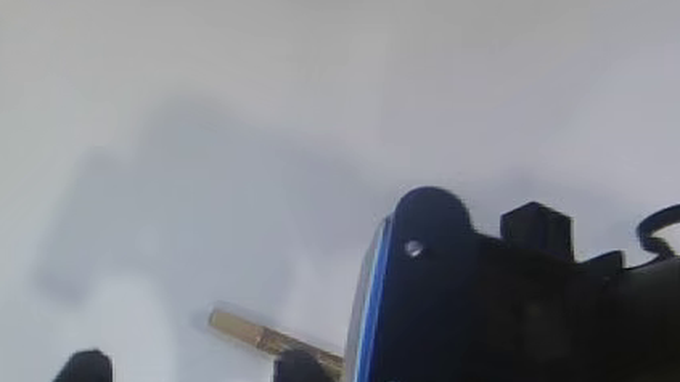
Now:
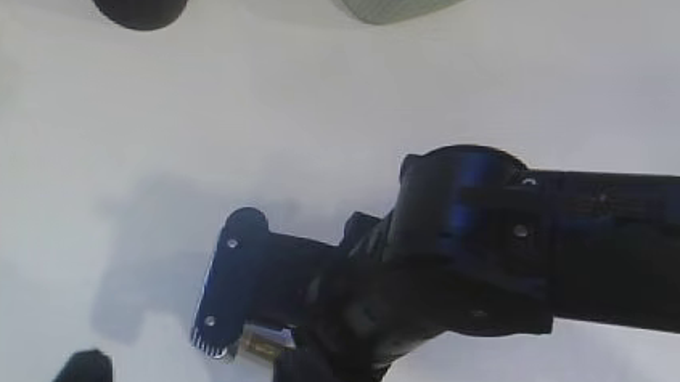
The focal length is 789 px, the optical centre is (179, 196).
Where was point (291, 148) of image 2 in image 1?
[308, 107]
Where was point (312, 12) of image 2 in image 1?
out of view
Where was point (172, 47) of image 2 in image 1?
out of view
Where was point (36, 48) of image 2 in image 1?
out of view
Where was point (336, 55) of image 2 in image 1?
out of view
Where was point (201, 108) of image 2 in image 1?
[204, 63]
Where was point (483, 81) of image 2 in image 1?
[528, 16]
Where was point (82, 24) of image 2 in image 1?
out of view
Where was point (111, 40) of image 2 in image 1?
out of view
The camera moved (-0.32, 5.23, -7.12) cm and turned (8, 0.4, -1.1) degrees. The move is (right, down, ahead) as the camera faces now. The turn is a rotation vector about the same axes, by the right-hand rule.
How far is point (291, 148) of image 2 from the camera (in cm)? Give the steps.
In image 1: (308, 107)
Lens distortion: small
With the camera's turn undone = (308, 107) rotated by (-8, -0.4, 1.1) degrees = (302, 220)
Shift in y = 220 - 148 = 72 px
Pixels from centre = 220 - 196 = 24 px
Depth = (focal length * move down - pixels from centre * move ahead) / shift = (789 * 5.23 - 24 * (-7.12)) / 72 = (4126.47 - (-170.88)) / 72 = 4297.35 / 72 = 59.7 cm
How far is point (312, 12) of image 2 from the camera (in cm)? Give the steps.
In image 1: out of view, so can't triangulate
Depth ≈ 64.9 cm
